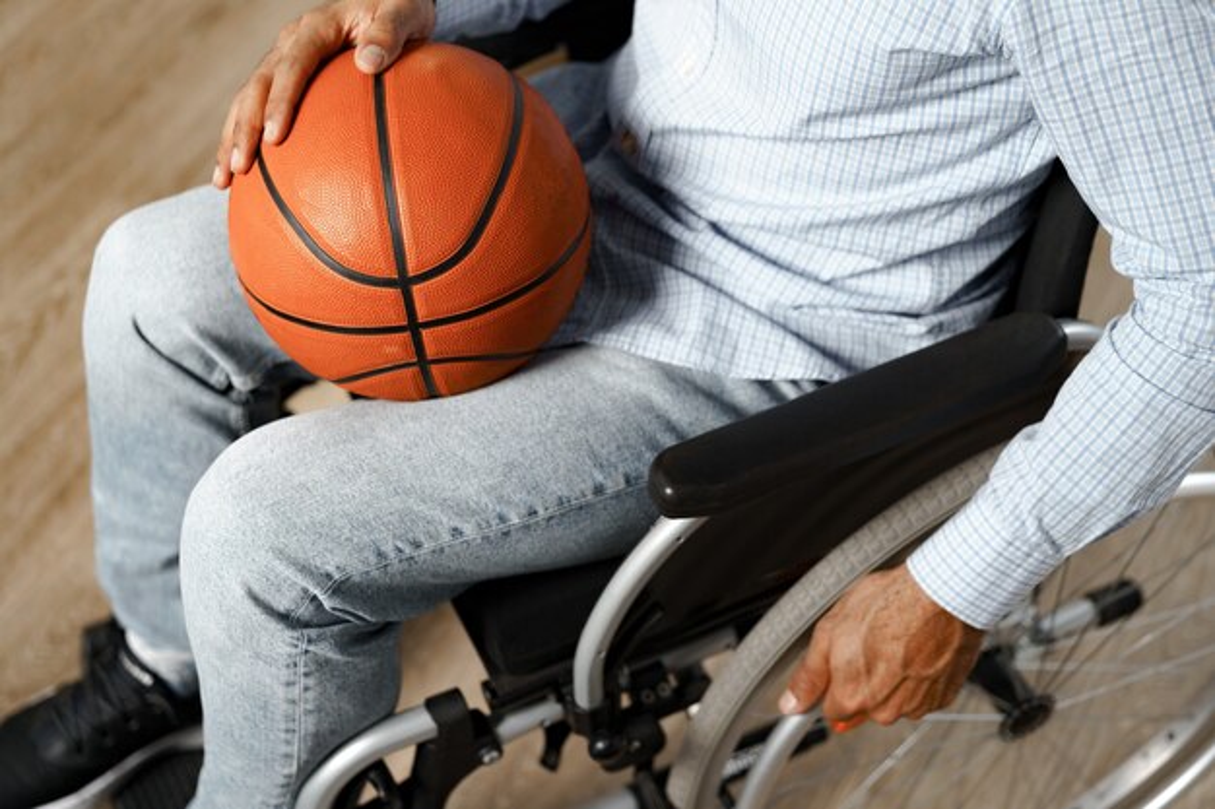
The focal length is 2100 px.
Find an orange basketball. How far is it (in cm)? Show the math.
Position in the image: (412, 226)
Edges: (264, 326), (559, 125)
Apparent span = sqrt((559 - 264)**2 + (326 - 125)**2) = 357 px
Real span ~ 23.6 cm
Distance = focal length * real span / apparent span = 2100 * 23.6 / 357 = 138.8 cm
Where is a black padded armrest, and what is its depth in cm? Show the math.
Position in the image: (860, 418)
Edges: (651, 495), (1066, 340)
Apparent span = sqrt((1066 - 651)**2 + (495 - 340)**2) = 443 px
Real span ~ 28.3 cm
Distance = focal length * real span / apparent span = 2100 * 28.3 / 443 = 134.2 cm
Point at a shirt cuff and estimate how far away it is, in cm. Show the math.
Position in the image: (981, 565)
Edges: (907, 565), (1060, 563)
Apparent span = sqrt((1060 - 907)**2 + (565 - 563)**2) = 153 px
Real span ~ 10.2 cm
Distance = focal length * real span / apparent span = 2100 * 10.2 / 153 = 140.0 cm
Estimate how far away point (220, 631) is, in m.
1.440
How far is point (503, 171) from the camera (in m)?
1.384
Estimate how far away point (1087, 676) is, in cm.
197.1
